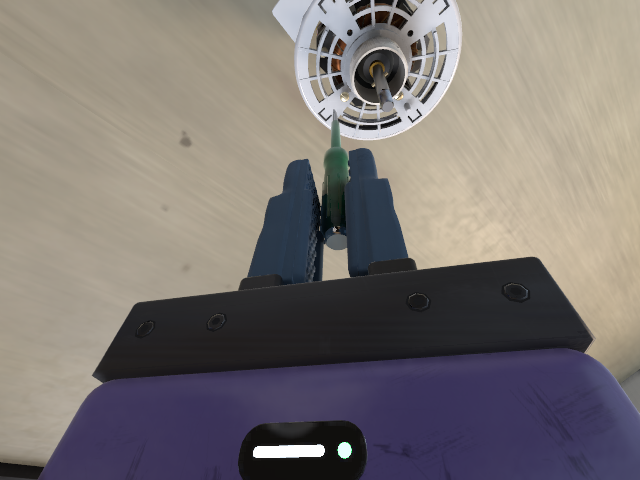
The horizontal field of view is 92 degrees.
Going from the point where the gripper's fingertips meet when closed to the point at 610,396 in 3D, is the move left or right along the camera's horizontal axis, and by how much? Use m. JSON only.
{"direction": "right", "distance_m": 0.033}

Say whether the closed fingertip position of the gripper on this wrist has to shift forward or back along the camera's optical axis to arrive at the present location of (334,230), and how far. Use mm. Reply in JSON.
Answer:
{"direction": "back", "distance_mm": 22}

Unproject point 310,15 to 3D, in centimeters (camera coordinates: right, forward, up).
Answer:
(-0.7, 21.3, 15.6)

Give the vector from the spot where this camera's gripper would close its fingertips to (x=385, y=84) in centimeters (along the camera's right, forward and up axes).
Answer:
(3.6, 5.0, 7.2)

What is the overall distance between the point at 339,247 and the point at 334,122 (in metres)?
0.108

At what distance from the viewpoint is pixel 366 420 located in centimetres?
4.6

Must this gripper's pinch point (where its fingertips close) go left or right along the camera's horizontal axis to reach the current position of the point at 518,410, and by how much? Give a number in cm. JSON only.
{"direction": "right", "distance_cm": 2.1}

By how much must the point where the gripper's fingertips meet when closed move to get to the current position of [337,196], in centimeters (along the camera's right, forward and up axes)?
(0.1, -0.8, -0.9)

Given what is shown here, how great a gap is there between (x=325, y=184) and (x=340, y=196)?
1.6 cm

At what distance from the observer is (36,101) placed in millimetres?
305

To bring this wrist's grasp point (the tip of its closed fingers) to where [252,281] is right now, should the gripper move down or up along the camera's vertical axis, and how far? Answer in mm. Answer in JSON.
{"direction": "down", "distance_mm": 41}

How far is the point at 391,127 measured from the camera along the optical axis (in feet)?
0.889

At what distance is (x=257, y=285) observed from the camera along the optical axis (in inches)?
3.35

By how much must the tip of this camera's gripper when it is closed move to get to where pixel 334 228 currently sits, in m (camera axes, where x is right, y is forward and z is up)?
(-0.001, -0.021, -0.025)

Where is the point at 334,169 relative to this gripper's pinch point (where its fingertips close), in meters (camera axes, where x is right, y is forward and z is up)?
(0.001, 0.008, 0.007)

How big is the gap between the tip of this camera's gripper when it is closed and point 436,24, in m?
0.157

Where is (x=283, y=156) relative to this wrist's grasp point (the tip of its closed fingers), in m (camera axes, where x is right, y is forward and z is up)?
(-0.054, 0.247, 0.079)

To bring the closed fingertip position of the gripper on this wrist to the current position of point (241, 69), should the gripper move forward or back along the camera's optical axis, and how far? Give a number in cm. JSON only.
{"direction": "forward", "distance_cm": 18.9}

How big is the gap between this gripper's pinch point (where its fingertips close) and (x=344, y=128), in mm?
142
